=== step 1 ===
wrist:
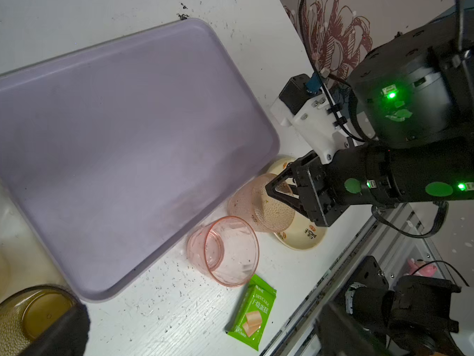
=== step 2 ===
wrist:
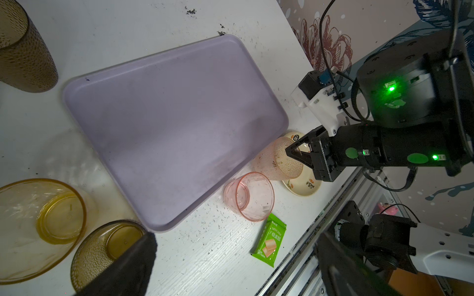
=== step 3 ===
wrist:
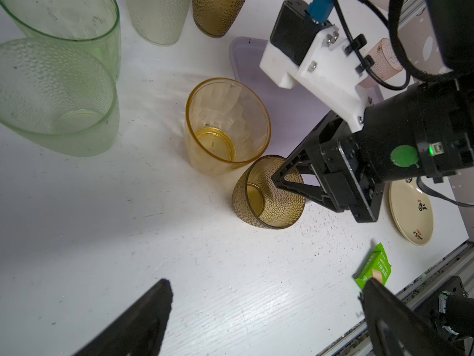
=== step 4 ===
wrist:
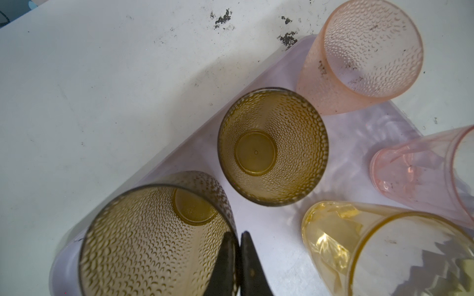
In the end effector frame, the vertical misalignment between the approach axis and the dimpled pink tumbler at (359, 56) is 8.6cm up.
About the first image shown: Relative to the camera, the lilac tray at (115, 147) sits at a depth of 31.9cm.
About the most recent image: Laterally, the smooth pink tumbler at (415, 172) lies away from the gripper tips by 14.6cm right.
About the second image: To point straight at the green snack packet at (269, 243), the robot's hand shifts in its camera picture down.
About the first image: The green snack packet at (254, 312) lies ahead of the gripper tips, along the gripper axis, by 15.7cm.
